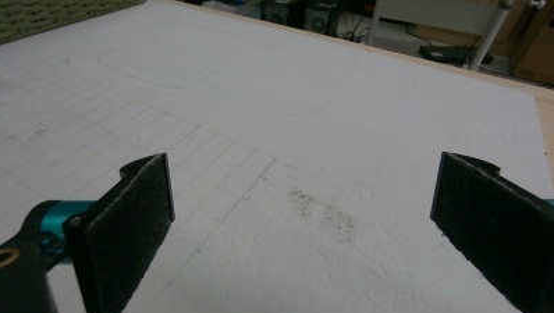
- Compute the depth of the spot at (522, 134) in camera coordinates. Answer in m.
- About 0.29 m.
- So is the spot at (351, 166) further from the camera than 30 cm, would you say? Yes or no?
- No.
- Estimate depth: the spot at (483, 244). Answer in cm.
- About 8 cm.
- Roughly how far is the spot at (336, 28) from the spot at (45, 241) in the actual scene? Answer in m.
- About 1.97 m.
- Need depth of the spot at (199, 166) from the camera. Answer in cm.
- About 23 cm.
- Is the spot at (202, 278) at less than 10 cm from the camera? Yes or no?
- No.
